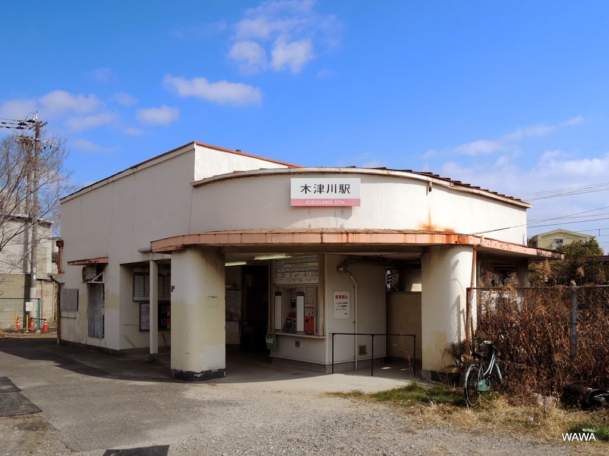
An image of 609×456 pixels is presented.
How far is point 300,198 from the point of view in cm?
1109

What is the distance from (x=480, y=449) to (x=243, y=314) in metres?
11.5

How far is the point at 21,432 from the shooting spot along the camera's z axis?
758cm

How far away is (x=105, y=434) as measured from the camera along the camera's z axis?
24.2 feet

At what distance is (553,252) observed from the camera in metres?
14.7

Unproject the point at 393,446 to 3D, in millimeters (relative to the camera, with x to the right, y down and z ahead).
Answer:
(1079, 2659, 6577)

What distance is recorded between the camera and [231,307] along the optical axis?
55.8 ft

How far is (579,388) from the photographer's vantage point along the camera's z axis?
26.5 ft

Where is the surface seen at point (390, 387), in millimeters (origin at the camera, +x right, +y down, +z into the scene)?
(1639, 3062, 10335)

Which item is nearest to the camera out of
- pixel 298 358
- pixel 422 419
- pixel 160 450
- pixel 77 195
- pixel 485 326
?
pixel 160 450

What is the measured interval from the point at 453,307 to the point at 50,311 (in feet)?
96.2

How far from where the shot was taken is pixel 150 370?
13.4 m

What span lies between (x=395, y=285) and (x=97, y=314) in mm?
9960

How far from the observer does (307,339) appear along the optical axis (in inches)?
505

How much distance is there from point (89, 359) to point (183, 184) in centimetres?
641

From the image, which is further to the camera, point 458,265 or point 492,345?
point 458,265

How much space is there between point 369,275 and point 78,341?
11.4m

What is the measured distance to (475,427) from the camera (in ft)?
24.0

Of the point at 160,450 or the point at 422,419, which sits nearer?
the point at 160,450

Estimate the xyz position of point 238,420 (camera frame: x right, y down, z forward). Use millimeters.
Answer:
(-977, 2852, 7993)

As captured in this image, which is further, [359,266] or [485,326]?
[359,266]

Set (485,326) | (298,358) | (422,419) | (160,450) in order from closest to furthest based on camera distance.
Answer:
(160,450) < (422,419) < (485,326) < (298,358)

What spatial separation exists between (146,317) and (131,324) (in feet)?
1.66
